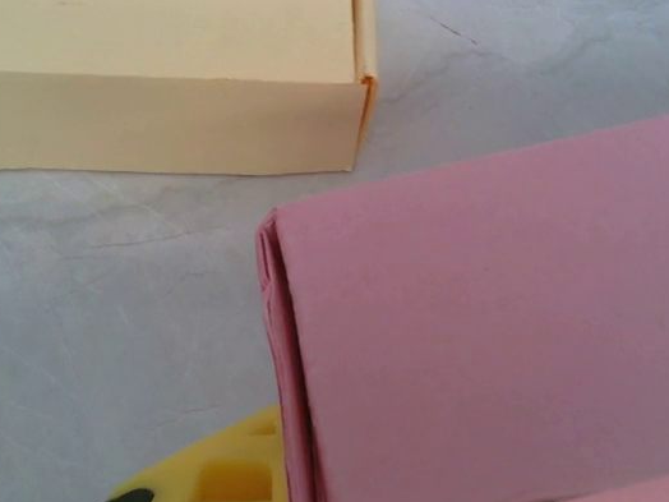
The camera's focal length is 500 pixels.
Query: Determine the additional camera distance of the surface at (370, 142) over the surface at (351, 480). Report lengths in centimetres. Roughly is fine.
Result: 14 cm.
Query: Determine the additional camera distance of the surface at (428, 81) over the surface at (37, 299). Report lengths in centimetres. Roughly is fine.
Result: 5 cm.
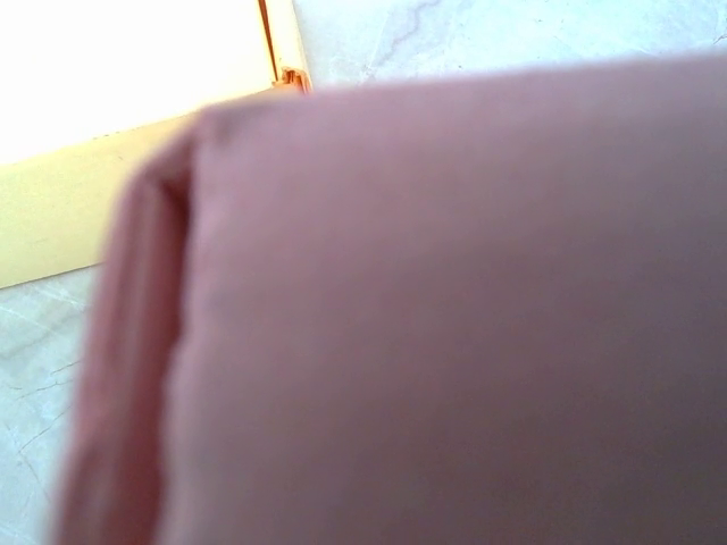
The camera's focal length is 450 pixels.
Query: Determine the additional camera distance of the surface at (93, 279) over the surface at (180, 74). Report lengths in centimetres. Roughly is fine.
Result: 3 cm.
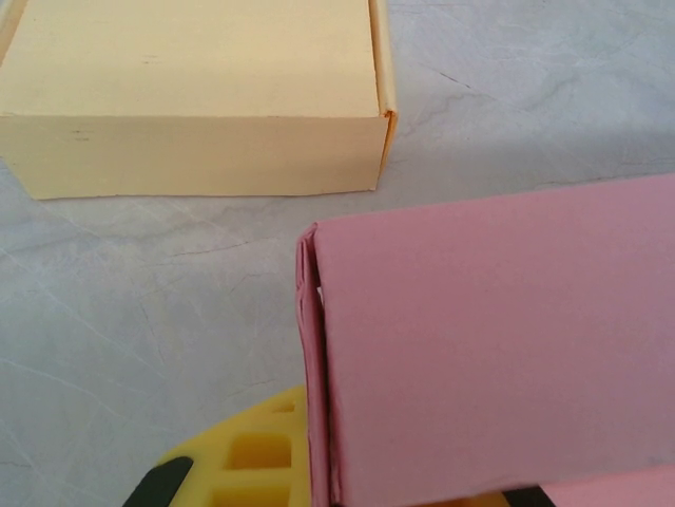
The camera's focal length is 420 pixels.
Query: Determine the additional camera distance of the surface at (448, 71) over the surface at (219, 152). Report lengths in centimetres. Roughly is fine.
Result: 6 cm.
